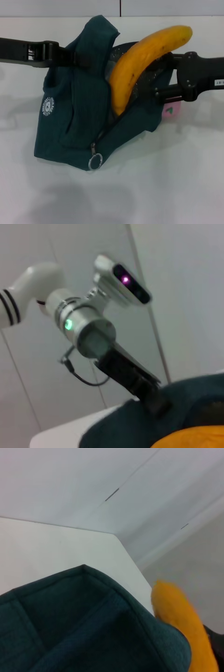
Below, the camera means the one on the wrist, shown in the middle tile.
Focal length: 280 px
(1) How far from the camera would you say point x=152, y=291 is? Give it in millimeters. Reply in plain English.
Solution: Point x=152, y=291 lies at roughly 1178 millimeters from the camera.
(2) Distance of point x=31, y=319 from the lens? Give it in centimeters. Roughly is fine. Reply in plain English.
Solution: The camera is separated from point x=31, y=319 by 136 centimeters.
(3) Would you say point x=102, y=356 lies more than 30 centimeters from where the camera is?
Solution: yes
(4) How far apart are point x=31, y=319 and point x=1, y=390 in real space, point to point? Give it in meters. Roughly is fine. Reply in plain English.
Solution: A straight line from point x=31, y=319 to point x=1, y=390 would be 0.40 meters long.
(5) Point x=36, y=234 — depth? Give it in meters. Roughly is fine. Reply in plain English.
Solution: The camera sees point x=36, y=234 at a depth of 1.26 meters.
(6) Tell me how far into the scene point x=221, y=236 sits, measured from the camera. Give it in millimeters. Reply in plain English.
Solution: The z-distance from the camera to point x=221, y=236 is 625 millimeters.
